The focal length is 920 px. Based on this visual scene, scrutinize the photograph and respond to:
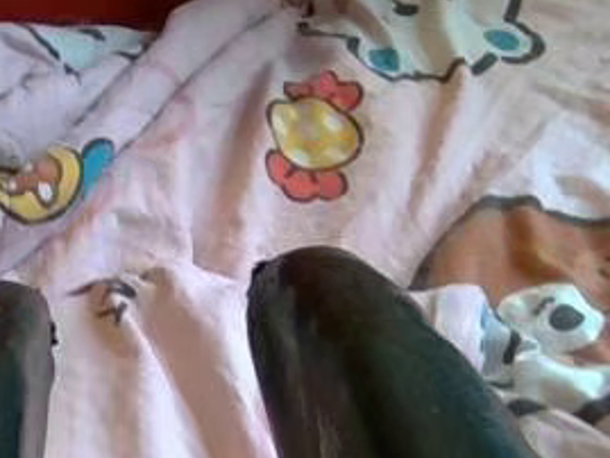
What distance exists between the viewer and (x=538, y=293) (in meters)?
0.526

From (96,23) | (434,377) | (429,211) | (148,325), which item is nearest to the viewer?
(434,377)

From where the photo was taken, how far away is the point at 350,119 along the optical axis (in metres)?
0.633

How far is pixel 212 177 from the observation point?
1.829 ft

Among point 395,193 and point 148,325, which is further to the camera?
point 395,193

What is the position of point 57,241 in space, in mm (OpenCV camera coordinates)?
(-131, 6, 467)

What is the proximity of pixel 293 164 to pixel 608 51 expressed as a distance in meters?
0.302

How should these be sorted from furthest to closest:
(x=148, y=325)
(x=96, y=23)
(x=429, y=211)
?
(x=96, y=23) → (x=429, y=211) → (x=148, y=325)

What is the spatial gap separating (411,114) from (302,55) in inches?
4.05

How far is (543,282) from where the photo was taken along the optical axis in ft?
1.753

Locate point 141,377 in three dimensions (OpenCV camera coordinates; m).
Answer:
(-0.070, 0.064, 0.381)

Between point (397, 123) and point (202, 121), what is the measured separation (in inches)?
5.27

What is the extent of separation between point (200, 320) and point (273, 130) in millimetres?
230

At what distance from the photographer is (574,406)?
40.6cm

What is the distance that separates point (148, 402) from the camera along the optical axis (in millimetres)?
371

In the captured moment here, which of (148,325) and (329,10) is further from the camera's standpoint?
(329,10)

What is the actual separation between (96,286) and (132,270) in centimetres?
3.5

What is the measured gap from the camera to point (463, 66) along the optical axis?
0.706 m

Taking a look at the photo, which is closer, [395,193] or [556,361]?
[556,361]

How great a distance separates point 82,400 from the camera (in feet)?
1.206

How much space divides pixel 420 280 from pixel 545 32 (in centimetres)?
32.4

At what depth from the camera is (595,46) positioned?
760 millimetres

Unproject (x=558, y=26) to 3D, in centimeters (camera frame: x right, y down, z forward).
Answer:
(19.4, -15.8, 77.9)
